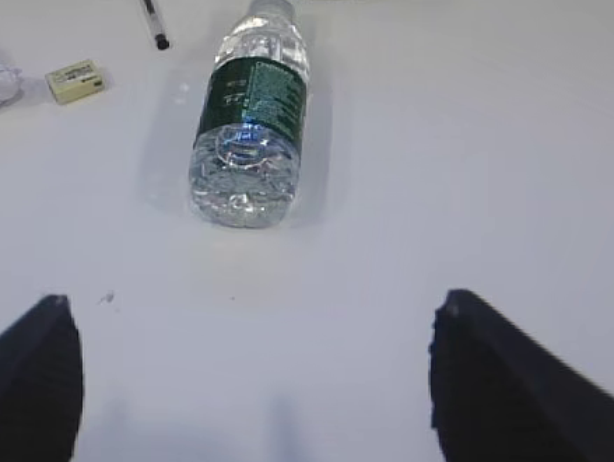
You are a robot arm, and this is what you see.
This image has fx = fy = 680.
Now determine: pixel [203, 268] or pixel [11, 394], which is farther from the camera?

pixel [203, 268]

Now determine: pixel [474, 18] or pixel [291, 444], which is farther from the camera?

pixel [474, 18]

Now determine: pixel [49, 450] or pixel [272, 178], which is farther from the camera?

pixel [272, 178]

